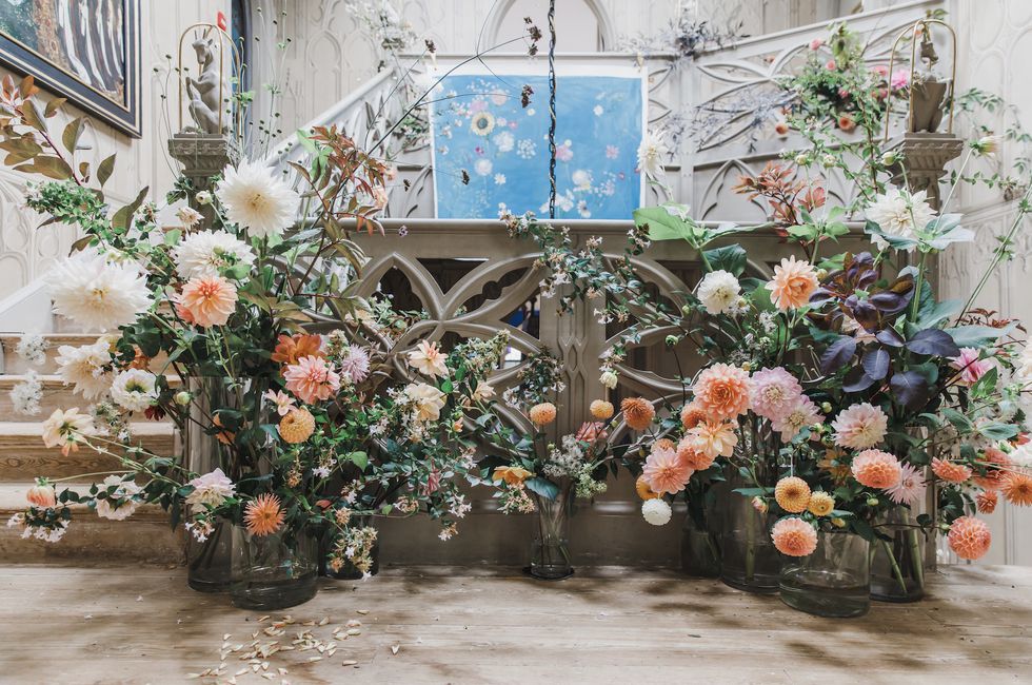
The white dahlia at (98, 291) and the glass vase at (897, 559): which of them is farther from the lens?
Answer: the glass vase
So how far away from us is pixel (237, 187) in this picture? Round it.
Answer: approximately 153 cm
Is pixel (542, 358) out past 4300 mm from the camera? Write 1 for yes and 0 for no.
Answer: 0
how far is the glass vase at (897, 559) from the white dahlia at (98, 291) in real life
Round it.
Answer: approximately 202 cm
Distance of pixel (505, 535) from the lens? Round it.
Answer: approximately 208 cm
